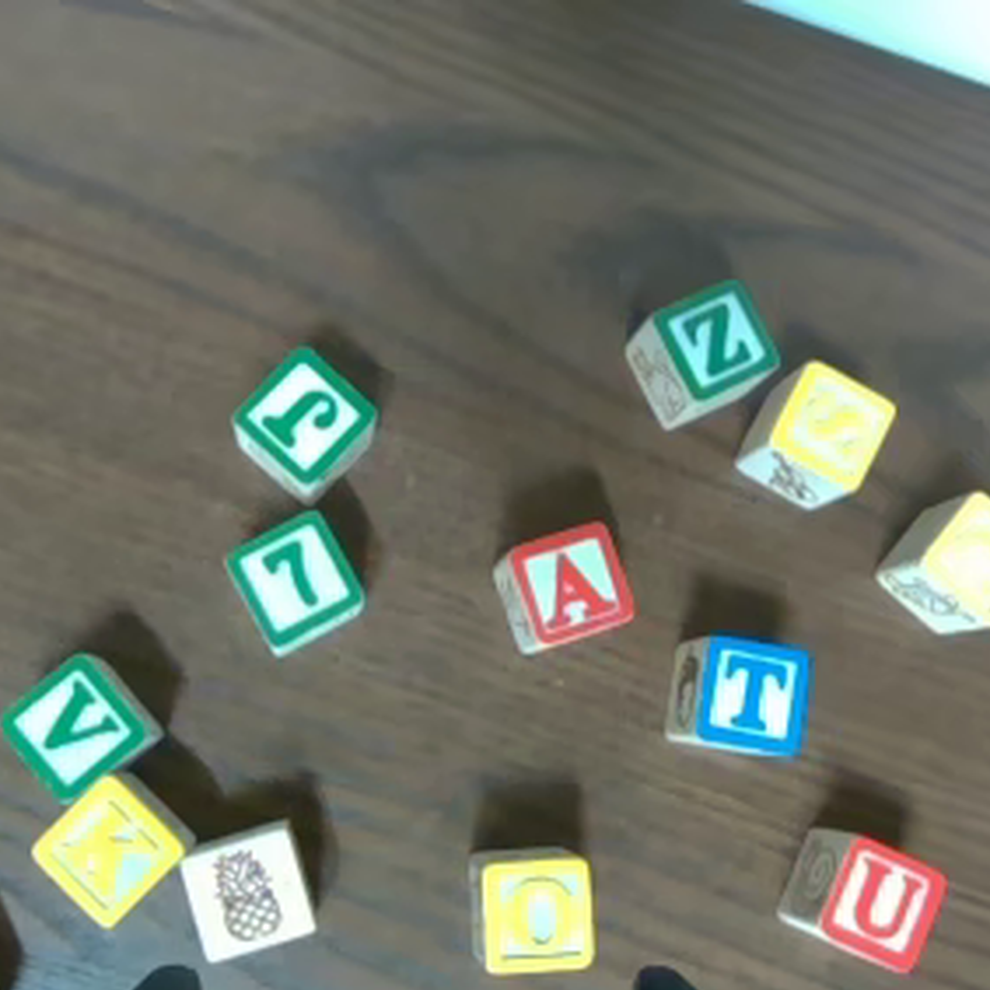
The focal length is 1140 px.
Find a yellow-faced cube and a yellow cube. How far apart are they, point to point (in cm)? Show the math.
Yellow-faced cube: pixel (529, 911), depth ≈ 31.2 cm
Yellow cube: pixel (110, 844), depth ≈ 30.5 cm
Offset across the image ≈ 11.5 cm
Depth offset = 31.2 − 30.5 = 0.7 cm
Straight-line distance = √(offset across the image² + depth offset²) = √(11.5² + 0.7²) = 11.5 cm
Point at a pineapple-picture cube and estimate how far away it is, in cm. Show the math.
Position in the image: (250, 914)
Edges: (231, 836), (265, 946)
Apparent size = √((265 − 231)² + (946 − 836)²) = 115 px
Physical size ≈ 3.1 cm
Distance from the camera = focal length × physical size / apparent size = 1140 × 3.1 / 115 = 30.7 cm
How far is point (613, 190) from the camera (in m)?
0.365
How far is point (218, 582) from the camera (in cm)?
34.4
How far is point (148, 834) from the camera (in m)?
0.306
